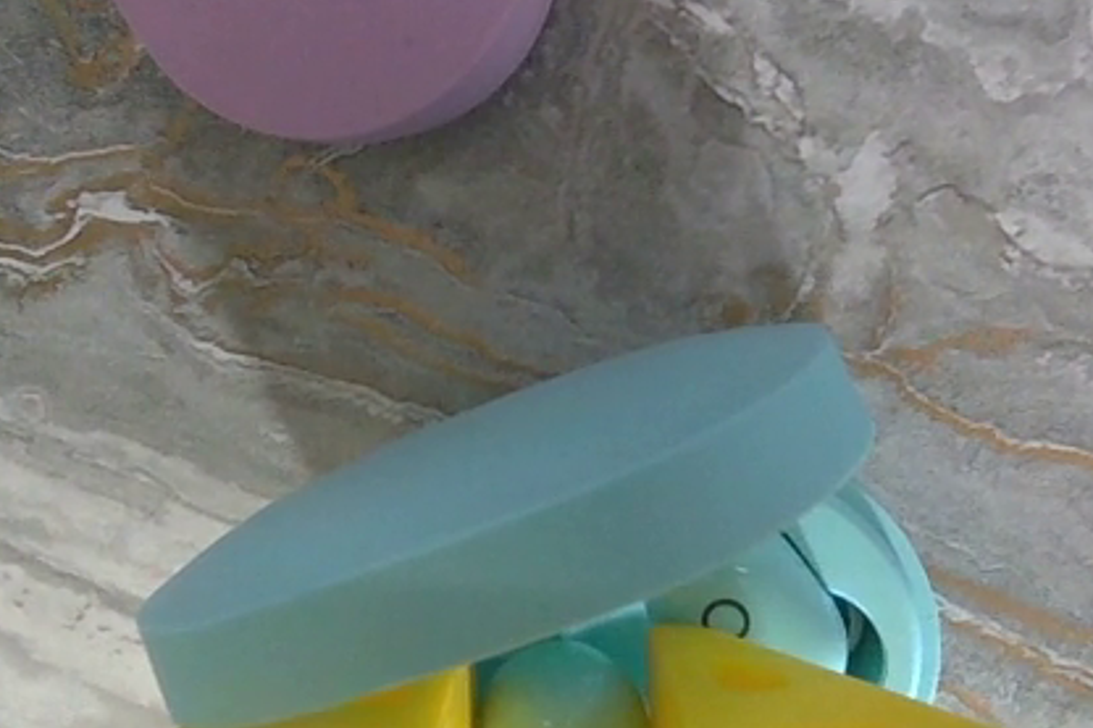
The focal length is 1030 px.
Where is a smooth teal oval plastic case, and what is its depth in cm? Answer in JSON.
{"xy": [581, 495], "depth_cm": 6.2}
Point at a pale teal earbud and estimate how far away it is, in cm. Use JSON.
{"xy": [563, 718], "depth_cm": 8.5}
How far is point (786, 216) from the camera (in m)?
0.108
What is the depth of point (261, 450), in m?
0.122
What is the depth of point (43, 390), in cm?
12.5
